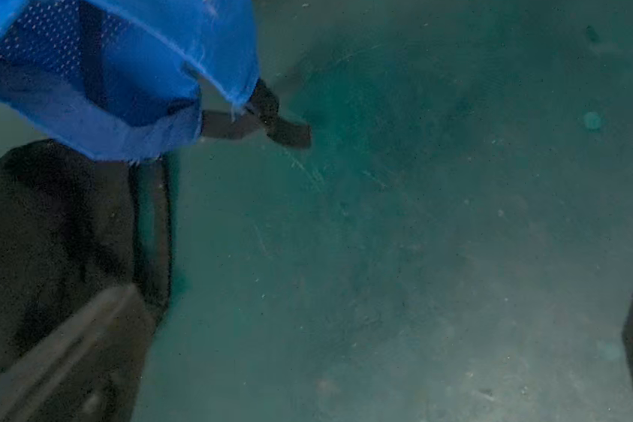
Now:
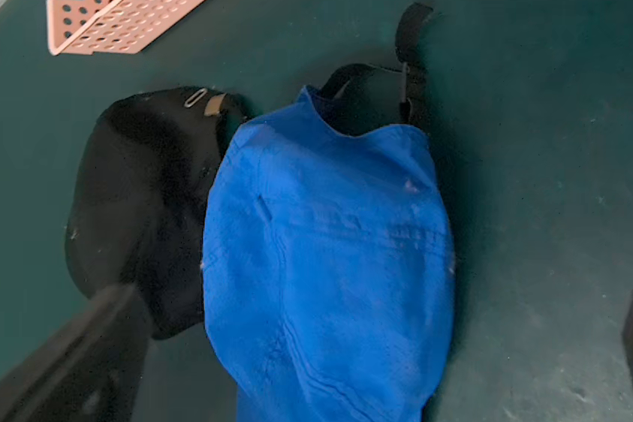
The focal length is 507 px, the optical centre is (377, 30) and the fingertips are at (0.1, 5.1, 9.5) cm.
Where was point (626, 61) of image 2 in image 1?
[519, 90]
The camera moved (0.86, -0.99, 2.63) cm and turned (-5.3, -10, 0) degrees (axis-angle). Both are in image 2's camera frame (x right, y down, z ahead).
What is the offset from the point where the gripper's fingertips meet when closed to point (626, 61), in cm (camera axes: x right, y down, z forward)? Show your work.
In image 1: (519, 90)
Lens distortion: small, but non-square pixels can throw off triangulation
Estimated depth ≈ 27.9 cm
Right of the camera = (x - centre x) × depth / focal length = (626 - 377) × 27.9 / 507 = 13.7 cm
Down from the camera = (y - centre y) × depth / focal length = (61 - 30) × 27.9 / 507 = 1.7 cm
Offset = (right, down, depth) - fingertips = (13.7, 1.7, 27.9) - (0.1, 5.1, 9.5) = (13.6, -3.4, 18.4) cm
Would the fingertips close on that exact spot? no
